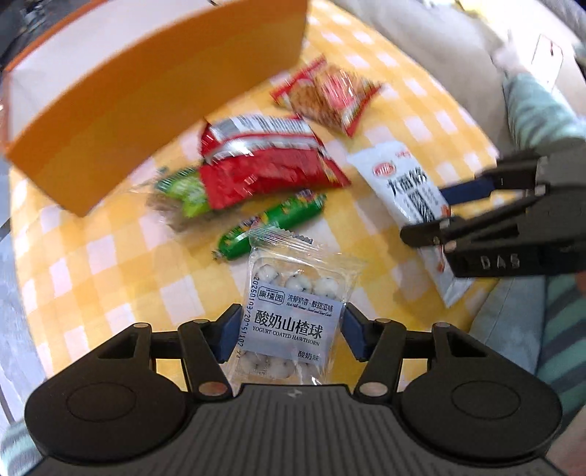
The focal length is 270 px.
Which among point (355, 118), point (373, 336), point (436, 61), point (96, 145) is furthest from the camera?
point (436, 61)

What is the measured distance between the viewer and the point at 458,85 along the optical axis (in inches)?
15.32

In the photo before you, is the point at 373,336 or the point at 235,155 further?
the point at 235,155

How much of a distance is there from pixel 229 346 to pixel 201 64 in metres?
0.20

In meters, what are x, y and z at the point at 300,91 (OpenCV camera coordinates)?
(0.005, -0.145, 0.231)

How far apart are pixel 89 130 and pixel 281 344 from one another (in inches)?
7.26

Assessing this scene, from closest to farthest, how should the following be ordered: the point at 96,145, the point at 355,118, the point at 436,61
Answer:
the point at 96,145, the point at 355,118, the point at 436,61

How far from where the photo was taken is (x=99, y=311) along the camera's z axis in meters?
0.18

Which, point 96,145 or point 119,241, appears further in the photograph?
point 119,241

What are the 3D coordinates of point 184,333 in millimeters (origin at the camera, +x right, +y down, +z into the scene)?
(-39, 32, 88)

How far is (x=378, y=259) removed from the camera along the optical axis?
21.7cm

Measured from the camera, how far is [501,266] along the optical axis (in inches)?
4.29

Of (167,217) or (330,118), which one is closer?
(167,217)

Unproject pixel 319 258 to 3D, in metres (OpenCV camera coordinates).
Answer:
(0.013, 0.007, 0.146)

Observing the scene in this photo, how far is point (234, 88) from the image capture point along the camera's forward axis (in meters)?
0.22

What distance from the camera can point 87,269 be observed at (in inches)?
7.30

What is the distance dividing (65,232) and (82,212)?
36 millimetres

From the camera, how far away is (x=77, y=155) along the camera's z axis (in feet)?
0.46

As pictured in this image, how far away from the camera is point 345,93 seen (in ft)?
0.69

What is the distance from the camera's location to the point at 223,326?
0.357 ft

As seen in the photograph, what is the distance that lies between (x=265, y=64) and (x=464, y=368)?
0.27m

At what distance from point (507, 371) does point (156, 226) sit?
23.5 centimetres

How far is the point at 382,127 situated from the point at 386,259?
0.462 ft
